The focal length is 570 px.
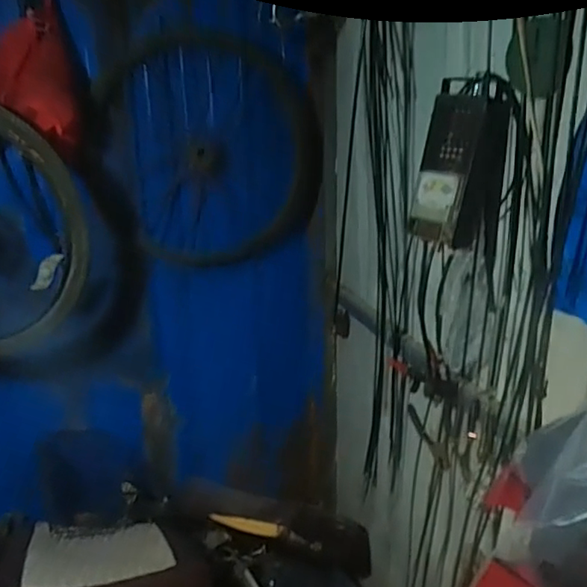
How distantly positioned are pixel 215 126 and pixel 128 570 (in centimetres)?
125.9

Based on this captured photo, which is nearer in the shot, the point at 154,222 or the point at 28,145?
the point at 28,145

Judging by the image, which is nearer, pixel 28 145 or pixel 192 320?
pixel 28 145

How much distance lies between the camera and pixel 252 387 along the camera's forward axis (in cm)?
193.2

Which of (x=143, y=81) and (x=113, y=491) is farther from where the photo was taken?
(x=113, y=491)

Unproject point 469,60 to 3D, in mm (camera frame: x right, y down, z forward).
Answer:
(329, -435, 1068)

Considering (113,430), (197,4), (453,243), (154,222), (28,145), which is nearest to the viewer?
(453,243)

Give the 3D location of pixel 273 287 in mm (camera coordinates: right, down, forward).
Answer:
(-65, -21, 1878)

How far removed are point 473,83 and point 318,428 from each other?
57.99 inches

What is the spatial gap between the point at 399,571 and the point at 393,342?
2.480 feet

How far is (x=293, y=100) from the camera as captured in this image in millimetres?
1733

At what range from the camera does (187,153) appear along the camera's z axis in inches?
66.87

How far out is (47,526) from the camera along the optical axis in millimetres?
1744

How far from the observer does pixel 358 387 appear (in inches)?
81.21

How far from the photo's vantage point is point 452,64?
1131mm

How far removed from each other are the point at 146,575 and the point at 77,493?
494 mm

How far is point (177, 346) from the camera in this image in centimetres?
189.1

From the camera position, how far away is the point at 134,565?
1.53 meters

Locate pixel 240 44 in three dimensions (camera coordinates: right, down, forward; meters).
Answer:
(-0.152, -0.720, 1.650)

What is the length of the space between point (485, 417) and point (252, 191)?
102.7cm

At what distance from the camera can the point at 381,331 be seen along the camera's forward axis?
141.4 centimetres

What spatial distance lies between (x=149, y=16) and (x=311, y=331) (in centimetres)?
107.8

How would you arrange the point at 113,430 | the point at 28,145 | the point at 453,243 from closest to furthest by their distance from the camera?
the point at 453,243 < the point at 28,145 < the point at 113,430
